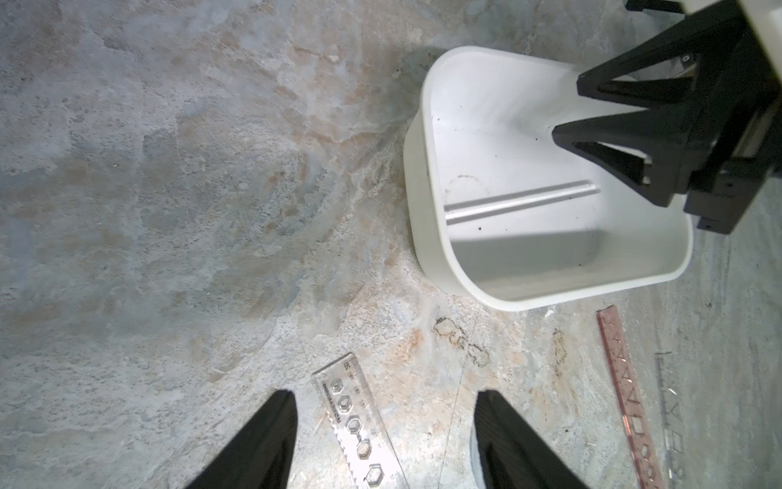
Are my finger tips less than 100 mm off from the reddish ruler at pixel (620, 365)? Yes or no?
no
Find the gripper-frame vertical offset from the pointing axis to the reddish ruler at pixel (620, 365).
132 mm down
